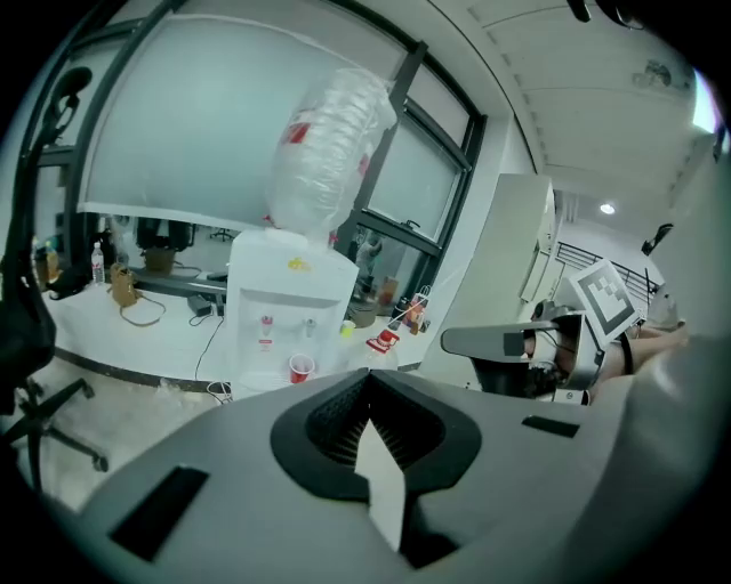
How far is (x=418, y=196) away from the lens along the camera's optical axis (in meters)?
1.21

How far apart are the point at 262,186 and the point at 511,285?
5.405ft

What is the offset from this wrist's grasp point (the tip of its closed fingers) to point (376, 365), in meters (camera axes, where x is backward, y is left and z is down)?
(-0.707, -0.040, 0.322)

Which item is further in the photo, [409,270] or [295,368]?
[409,270]

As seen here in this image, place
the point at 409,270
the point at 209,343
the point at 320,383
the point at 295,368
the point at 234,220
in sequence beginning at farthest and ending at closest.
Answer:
the point at 409,270 > the point at 234,220 > the point at 209,343 > the point at 295,368 > the point at 320,383

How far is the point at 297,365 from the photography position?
1.583ft

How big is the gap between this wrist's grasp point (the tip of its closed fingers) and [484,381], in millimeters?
134

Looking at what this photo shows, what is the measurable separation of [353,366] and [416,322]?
0.66 m

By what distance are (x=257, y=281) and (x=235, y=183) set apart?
0.75 meters

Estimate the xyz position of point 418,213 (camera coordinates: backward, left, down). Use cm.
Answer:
(-127.3, -41.2, -60.9)

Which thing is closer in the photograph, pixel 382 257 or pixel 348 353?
pixel 348 353

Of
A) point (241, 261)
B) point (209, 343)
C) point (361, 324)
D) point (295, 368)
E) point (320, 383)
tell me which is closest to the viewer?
point (320, 383)

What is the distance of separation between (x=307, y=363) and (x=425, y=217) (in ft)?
4.44

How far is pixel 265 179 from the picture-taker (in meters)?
0.73

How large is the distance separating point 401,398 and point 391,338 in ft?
2.71

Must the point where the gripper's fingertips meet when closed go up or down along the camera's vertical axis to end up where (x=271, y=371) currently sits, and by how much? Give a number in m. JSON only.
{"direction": "down", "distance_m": 0.201}

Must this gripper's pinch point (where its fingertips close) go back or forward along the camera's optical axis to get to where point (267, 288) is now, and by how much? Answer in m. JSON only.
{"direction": "forward", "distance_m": 0.245}

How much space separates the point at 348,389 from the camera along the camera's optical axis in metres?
0.09

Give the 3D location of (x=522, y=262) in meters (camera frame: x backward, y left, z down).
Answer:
(-0.940, -1.067, -0.189)

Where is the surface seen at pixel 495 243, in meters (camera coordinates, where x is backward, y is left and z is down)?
(-1.111, -0.974, -0.357)

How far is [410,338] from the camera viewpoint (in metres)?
1.29

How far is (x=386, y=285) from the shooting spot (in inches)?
65.12

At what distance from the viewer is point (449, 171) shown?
125.8cm

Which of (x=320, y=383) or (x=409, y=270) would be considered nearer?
(x=320, y=383)

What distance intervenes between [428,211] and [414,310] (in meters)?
0.83

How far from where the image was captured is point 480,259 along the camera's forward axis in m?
1.20

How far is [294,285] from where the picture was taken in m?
0.38
